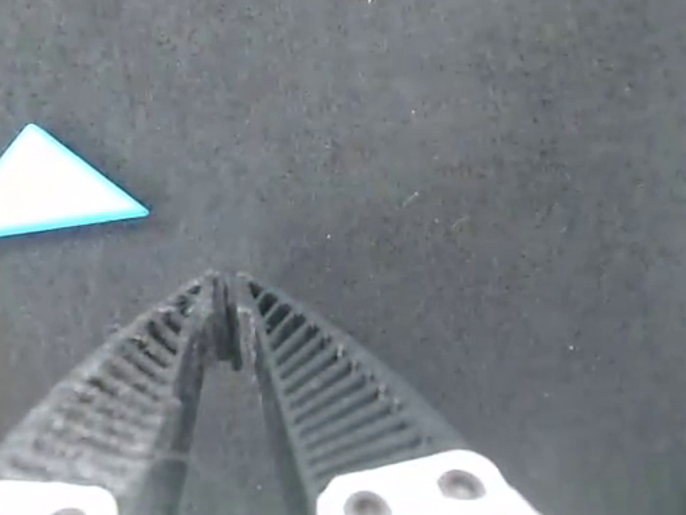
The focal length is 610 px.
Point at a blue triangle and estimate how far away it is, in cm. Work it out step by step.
Location: (34, 190)
Edges: (29, 124), (44, 230)
Size in pixels = sqrt((44 - 29)**2 + (230 - 124)**2) = 107 px
Physical size ~ 2.5 cm
Distance = focal length * physical size / size in pixels = 610 * 2.5 / 107 = 14.3 cm
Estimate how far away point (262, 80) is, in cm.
15.4
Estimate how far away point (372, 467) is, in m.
0.081
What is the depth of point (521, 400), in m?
0.146
